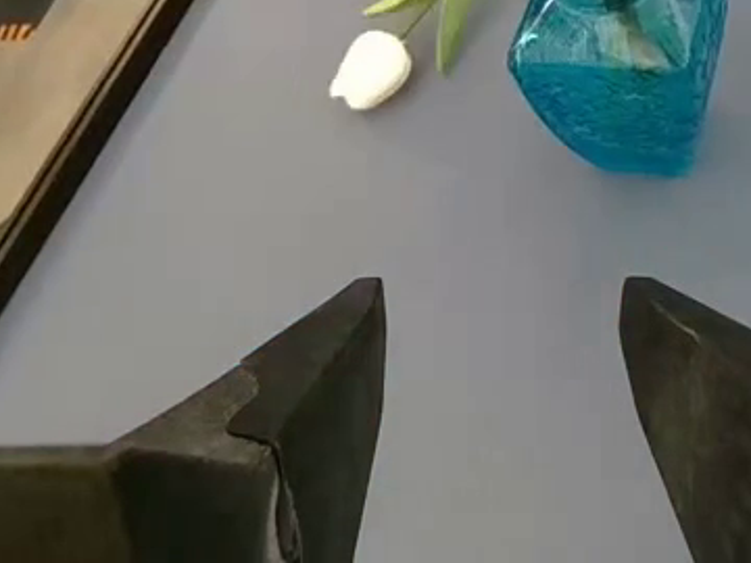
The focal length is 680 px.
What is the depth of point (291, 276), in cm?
35.5
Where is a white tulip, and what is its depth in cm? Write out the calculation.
Pixel: (376, 63)
Edges: (354, 109), (391, 35)
Size in the image = √((391 − 354)² + (109 − 35)²) = 83 px
True size ≈ 4.9 cm
Depth = focal length × true size / size in the image = 680 × 4.9 / 83 = 40.1 cm
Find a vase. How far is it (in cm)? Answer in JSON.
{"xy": [616, 44], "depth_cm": 22.2}
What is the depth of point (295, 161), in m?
0.393
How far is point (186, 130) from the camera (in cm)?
44.5
